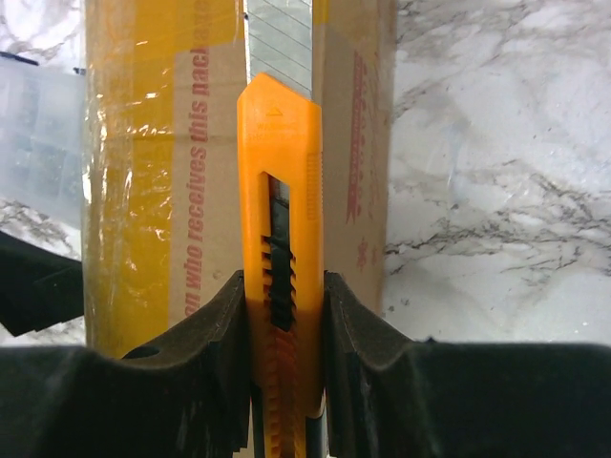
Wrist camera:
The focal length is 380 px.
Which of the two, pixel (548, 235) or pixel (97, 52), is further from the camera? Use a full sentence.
Of the pair pixel (548, 235) and pixel (97, 52), the one farther out is pixel (548, 235).
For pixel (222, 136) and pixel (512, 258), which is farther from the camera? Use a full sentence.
Seen from the camera, of pixel (222, 136) and pixel (512, 258) the further one is pixel (512, 258).
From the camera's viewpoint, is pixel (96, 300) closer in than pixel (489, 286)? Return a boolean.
true
